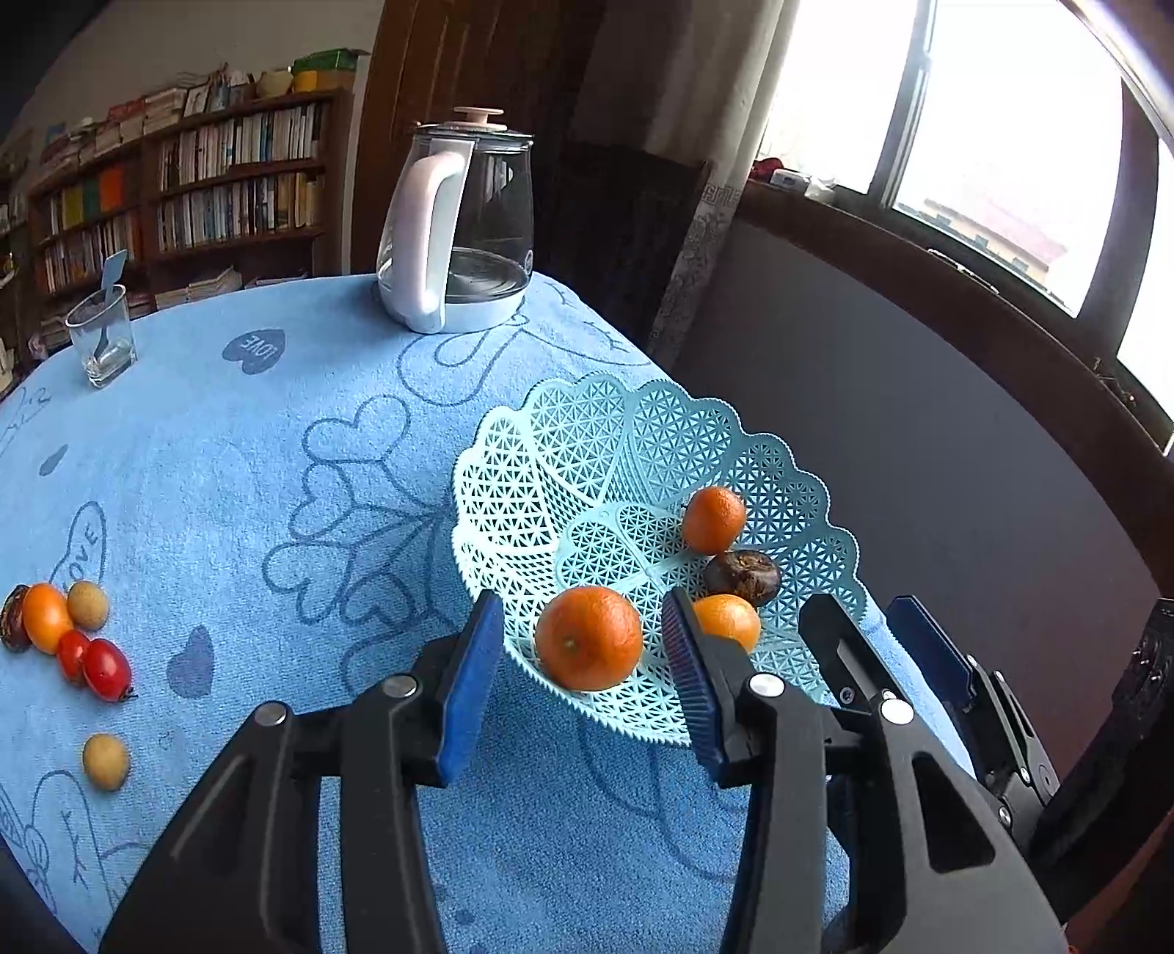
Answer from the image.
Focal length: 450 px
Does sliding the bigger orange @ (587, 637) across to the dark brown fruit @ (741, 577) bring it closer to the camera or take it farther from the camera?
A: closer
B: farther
B
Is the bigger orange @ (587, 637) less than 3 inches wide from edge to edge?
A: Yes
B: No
A
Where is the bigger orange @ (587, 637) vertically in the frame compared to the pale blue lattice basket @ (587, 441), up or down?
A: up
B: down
B
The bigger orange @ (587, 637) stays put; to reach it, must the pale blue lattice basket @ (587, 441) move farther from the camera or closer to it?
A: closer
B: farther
A
